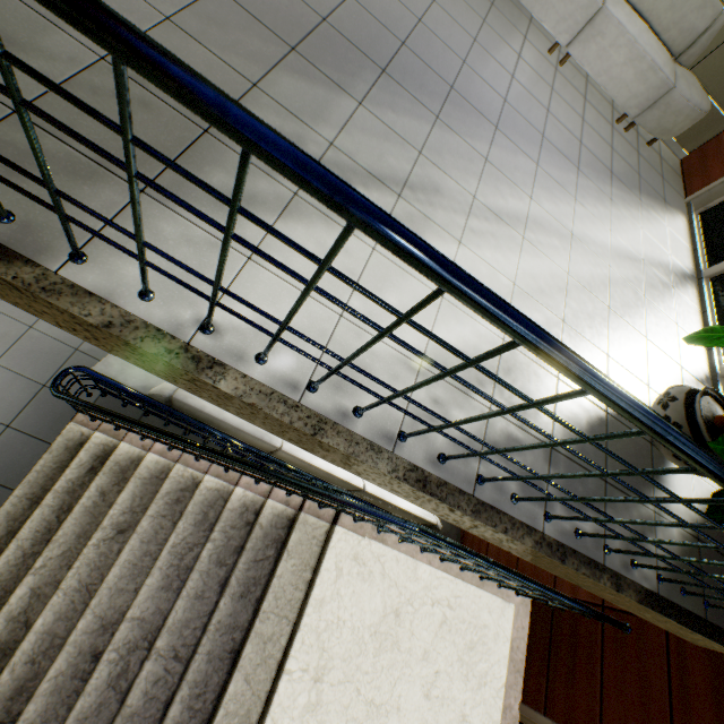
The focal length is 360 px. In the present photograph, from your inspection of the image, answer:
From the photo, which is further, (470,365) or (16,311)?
(16,311)

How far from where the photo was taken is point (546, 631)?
358cm

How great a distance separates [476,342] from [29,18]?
102 inches

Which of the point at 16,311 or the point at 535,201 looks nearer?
the point at 535,201

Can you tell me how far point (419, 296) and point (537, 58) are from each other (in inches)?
156

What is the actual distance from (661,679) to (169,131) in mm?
4807

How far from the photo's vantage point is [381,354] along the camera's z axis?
1836 mm

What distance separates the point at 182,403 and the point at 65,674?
87.2 inches

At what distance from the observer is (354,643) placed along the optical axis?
9.76ft

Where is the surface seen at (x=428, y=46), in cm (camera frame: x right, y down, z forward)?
(55, -263, 302)

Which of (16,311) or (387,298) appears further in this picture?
(16,311)

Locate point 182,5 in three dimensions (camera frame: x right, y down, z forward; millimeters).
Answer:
(-971, -1932, 1960)

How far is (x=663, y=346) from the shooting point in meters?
3.25

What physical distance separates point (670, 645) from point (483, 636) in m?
1.47

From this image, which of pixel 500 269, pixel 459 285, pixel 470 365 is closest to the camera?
pixel 459 285

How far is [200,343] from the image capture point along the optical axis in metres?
1.45

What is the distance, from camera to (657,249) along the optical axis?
12.8 ft

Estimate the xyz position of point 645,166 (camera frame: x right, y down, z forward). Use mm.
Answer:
(3556, -2449, 4543)

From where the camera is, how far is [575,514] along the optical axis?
210 cm

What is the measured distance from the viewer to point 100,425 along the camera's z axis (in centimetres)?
381

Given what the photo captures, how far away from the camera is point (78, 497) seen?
140 inches

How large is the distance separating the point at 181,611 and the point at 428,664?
2.16m

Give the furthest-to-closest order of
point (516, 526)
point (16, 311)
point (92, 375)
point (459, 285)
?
point (16, 311)
point (92, 375)
point (516, 526)
point (459, 285)
